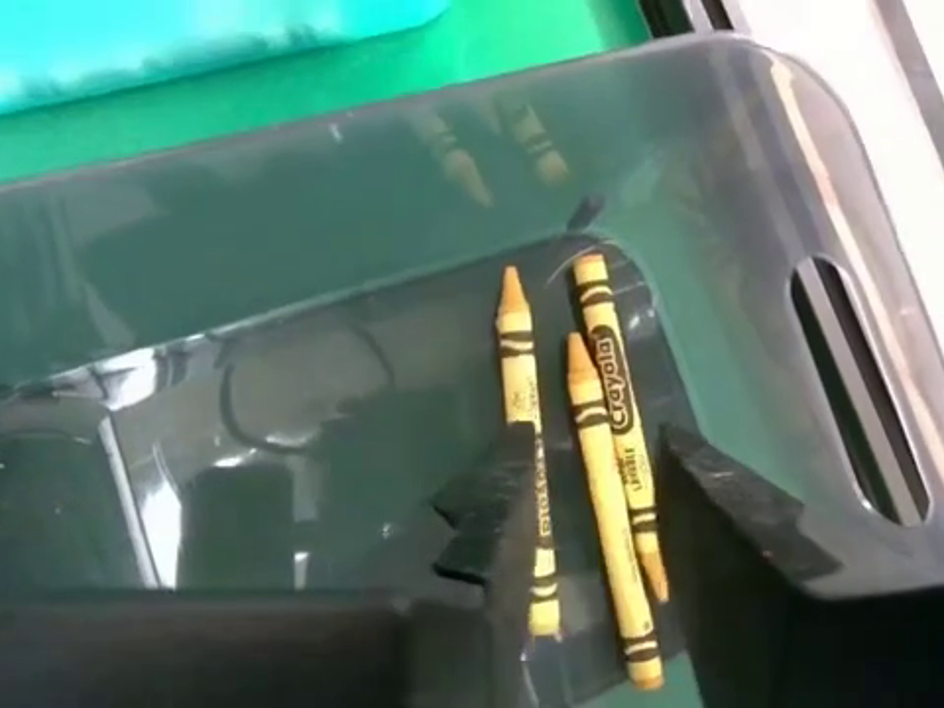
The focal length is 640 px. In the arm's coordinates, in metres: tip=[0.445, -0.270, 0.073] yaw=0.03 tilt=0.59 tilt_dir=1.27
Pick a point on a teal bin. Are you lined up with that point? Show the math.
Teal bin: at (211, 396)
Going straight down, the gripper lands at: (534, 465)
Gap right in the image ~ -0.081 m
Gap up in the image ~ 0.016 m
Image right, in the arm's axes = (cos(yaw), sin(yaw)) = (cos(0.03), sin(0.03)) = (1.000, 0.030)
Image up, in the arm's axes = (-sin(yaw), cos(yaw)) = (-0.030, 1.000)
Move = gap right * image right + gap up * image up = -0.081 * (1.000, 0.030) + 0.016 * (-0.030, 1.000) = (-0.081, 0.014) m
Goal = tip + move = (0.445, -0.270) + (-0.081, 0.014) = (0.364, -0.256) m
Distance to move = sqrt((-0.081)**2 + 0.014**2) = 0.082 m
Lined up (within 0.02 m)? 0.082 >= 0.02, so no
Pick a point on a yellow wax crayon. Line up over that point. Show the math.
Yellow wax crayon: at (587, 266)
Going straight down, the gripper lands at: (534, 465)
Gap right in the image ~ 0.012 m
Gap up in the image ~ 0.053 m
Image right, in the arm's axes = (cos(yaw), sin(yaw)) = (cos(0.03), sin(0.03)) = (1.000, 0.030)
Image up, in the arm's axes = (-sin(yaw), cos(yaw)) = (-0.030, 1.000)
Move = gap right * image right + gap up * image up = 0.012 * (1.000, 0.030) + 0.053 * (-0.030, 1.000) = (0.010, 0.053) m
Goal = tip + move = (0.445, -0.270) + (0.010, 0.053) = (0.455, -0.217) m
Distance to move = sqrt(0.010**2 + 0.053**2) = 0.054 m
Lined up before the move (within 0.02 m)? 0.054 >= 0.02, so no
